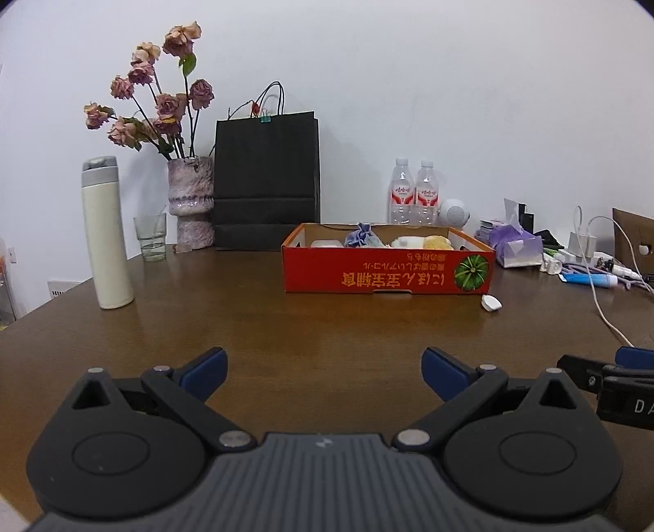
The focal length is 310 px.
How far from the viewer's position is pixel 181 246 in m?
0.711

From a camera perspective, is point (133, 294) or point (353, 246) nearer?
point (133, 294)

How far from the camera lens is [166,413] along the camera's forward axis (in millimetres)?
71

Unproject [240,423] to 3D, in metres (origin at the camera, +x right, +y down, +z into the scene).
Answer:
(-0.063, 0.110, 0.201)

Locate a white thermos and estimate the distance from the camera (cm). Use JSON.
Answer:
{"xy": [107, 233], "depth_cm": 35.4}

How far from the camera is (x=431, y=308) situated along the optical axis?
39.4 cm

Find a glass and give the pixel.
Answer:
[150, 238]

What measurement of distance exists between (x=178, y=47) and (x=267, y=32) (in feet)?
1.115

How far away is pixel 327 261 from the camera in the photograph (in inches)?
16.90

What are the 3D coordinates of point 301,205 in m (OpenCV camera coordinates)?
(-0.056, -0.155, 0.674)

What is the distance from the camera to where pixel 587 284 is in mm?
468

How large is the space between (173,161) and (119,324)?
48.2cm

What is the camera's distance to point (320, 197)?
76.8cm

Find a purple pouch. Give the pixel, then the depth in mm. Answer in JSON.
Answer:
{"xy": [362, 238], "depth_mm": 524}

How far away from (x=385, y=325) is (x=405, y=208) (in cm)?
45.3

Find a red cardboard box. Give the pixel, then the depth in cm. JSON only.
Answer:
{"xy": [388, 272], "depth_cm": 43.1}

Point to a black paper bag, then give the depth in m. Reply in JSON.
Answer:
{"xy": [267, 182], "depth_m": 0.669}

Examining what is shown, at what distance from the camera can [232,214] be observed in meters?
0.697

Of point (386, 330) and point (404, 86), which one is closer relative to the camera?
point (386, 330)

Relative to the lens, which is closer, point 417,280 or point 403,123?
point 417,280

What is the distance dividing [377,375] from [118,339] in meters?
0.298

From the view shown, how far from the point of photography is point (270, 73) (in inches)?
26.94
